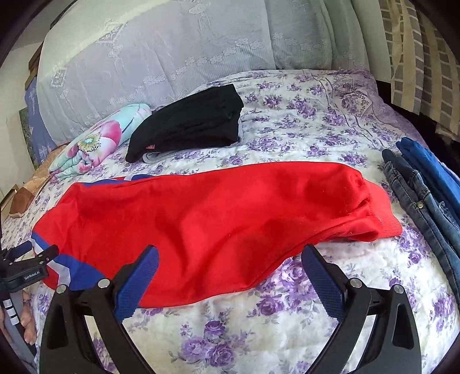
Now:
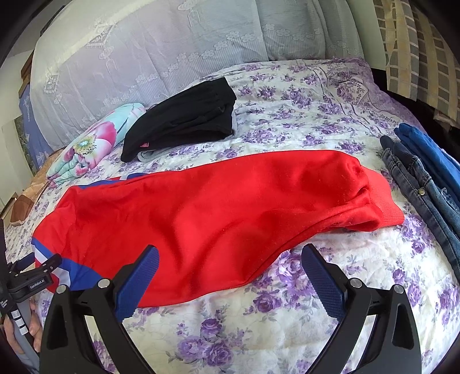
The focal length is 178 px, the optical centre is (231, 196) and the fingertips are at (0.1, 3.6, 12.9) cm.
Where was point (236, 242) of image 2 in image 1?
[240, 247]
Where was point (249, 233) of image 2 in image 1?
[253, 239]
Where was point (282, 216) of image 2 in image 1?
[286, 224]
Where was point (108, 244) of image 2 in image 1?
[111, 243]
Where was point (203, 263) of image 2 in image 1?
[208, 267]
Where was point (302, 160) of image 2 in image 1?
[307, 171]
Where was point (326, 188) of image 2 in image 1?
[329, 199]
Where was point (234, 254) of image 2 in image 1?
[239, 259]
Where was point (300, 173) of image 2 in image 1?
[305, 183]
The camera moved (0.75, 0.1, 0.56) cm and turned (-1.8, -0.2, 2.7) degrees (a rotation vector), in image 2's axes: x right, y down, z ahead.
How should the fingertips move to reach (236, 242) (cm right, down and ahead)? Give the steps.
In image 1: (240, 247)
Lens distortion: small
Corrected for the turn = (240, 247) rotated by (1.8, 0.2, -2.7) degrees = (243, 241)
Disparity in x = 243 − 236 = 7 px, too small to triangulate
Depth ≈ 15.0 cm
Right of the camera = (x − centre x) × depth / focal length = (236 − 231) × 15.0 / 178 = 0.4 cm
Down from the camera = (y − centre y) × depth / focal length = (242 − 196) × 15.0 / 178 = 3.9 cm
From the fingertips = (right, down, depth) − fingertips = (0.4, 3.9, 15.0) − (0.1, 3.6, 12.9) = (0.3, 0.3, 2.1) cm
Would the fingertips close on that exact spot? no
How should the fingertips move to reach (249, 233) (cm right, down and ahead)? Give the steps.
In image 1: (253, 239)
Lens distortion: small
Corrected for the turn = (253, 239) rotated by (1.8, 0.2, -2.7) degrees = (255, 232)
Disparity in x = 255 − 249 = 6 px, too small to triangulate
Depth ≈ 15.1 cm
Right of the camera = (x − centre x) × depth / focal length = (249 − 231) × 15.1 / 178 = 1.5 cm
Down from the camera = (y − centre y) × depth / focal length = (233 − 196) × 15.1 / 178 = 3.1 cm
From the fingertips = (right, down, depth) − fingertips = (1.5, 3.1, 15.1) − (0.1, 3.6, 12.9) = (1.4, -0.5, 2.2) cm
Would the fingertips close on that exact spot? no
